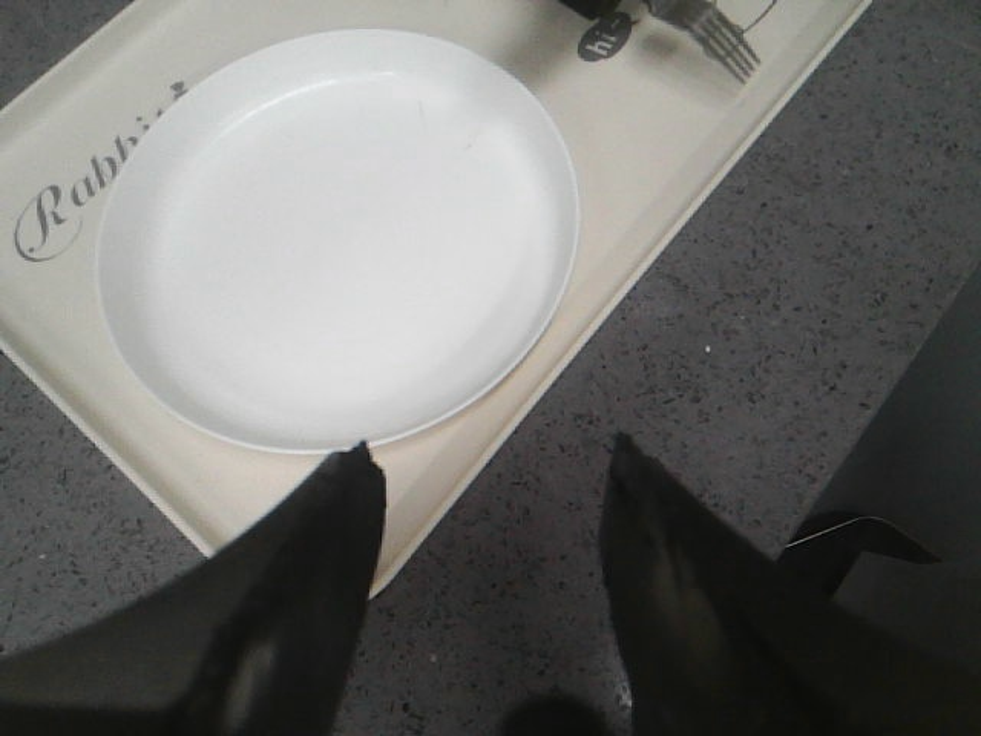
(1) Before I do anything, I need to know how wide the plate seen at (339, 233) is.
Solution: 7 inches.
